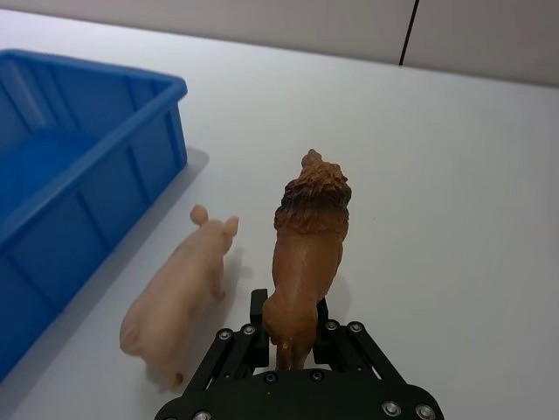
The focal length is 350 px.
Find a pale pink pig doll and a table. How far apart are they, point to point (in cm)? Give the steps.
Pale pink pig doll: pixel (178, 297), depth ≈ 15.6 cm
Table: pixel (453, 176), depth ≈ 29.5 cm
Offset across the image ≈ 20.9 cm
Depth offset = 29.5 - 15.6 = 13.9 cm
Straight-line distance = sqrt(offset across the image^2 + depth offset^2) = sqrt(20.9^2 + 13.9^2) = 25.1 cm
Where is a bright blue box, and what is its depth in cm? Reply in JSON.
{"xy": [87, 201], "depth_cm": 19.5}
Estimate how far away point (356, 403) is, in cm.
9.8
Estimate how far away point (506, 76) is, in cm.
43.1
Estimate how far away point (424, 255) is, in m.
0.235
